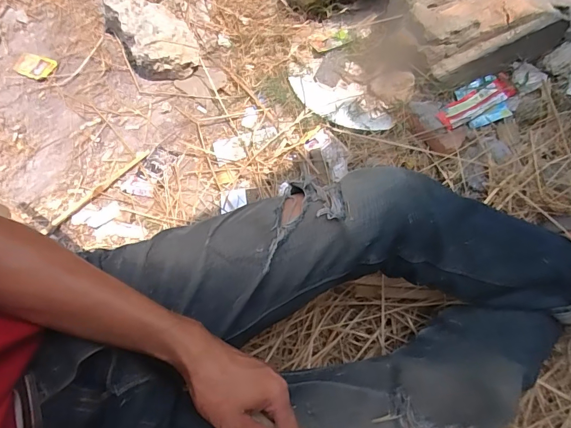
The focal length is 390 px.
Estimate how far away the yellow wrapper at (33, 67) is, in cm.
102.5
